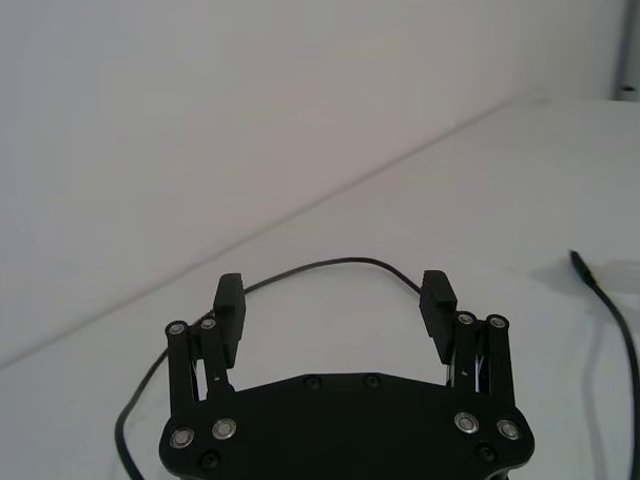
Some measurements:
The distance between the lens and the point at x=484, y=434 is 3.8 inches.
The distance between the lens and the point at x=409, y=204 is 19.0 inches.
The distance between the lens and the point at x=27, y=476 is 11.5 inches.
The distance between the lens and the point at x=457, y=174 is 21.1 inches.
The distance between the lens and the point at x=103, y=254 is 16.7 inches.
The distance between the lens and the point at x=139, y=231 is 17.2 inches.
